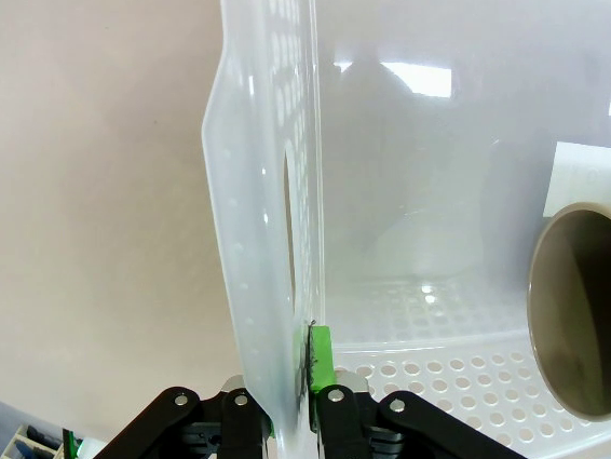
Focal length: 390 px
The camera is separated from point (42, 24) by 14.5 cm.
The estimated depth of point (98, 376) from the camera is 26.6 cm.
Measured from the camera, point (163, 289) is 21.3 cm away.
The depth of point (90, 100) is 16.4 cm.
Point (41, 332) has a depth from the camera of 25.1 cm.
In camera coordinates, point (360, 395) has a depth of 10.4 cm.
